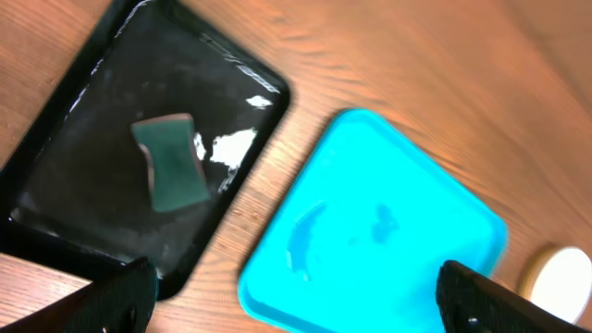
gripper opening for the sponge seen at 163,133:
0.049 m
the sponge seen at 163,133 longest dimension:
0.098 m
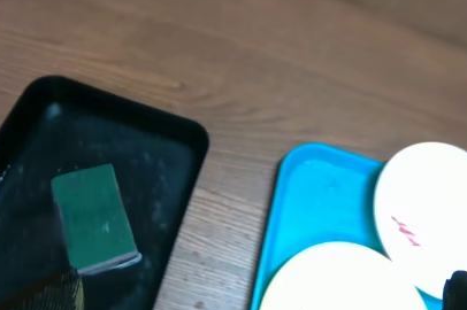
the green sponge seen at 97,230 longest dimension:
0.095 m
